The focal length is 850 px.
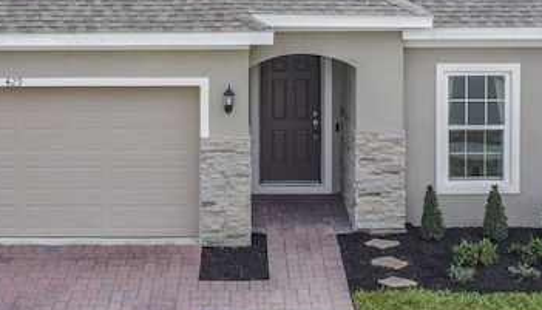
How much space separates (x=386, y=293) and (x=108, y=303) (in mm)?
3064

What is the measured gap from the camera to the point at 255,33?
10.6 meters

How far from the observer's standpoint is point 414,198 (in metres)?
12.0

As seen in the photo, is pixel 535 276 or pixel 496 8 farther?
pixel 496 8

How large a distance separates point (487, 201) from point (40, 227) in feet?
20.1

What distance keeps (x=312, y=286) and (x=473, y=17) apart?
453cm

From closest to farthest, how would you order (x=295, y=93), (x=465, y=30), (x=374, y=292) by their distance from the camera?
(x=374, y=292)
(x=465, y=30)
(x=295, y=93)

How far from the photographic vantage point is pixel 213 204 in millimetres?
10976

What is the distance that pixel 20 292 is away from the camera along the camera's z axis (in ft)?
31.2

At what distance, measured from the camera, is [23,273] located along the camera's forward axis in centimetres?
1005

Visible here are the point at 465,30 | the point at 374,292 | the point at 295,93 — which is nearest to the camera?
the point at 374,292

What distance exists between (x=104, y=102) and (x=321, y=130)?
3.92 meters

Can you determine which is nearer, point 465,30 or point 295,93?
point 465,30

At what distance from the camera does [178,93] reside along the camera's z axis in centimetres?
1106

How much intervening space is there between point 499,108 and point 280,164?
361cm

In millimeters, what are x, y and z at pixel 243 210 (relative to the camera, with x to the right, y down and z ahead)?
(-362, 721, 11009)

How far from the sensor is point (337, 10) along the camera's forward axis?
11.1 m

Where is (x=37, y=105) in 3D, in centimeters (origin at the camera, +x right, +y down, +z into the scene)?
(-307, -65, 1105)

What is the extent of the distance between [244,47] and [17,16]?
2971mm

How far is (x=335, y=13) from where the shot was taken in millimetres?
11068

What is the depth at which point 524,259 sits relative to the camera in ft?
34.7

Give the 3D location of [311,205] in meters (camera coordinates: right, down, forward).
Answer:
(0.61, 0.78, 13.04)

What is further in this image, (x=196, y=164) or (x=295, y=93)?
(x=295, y=93)
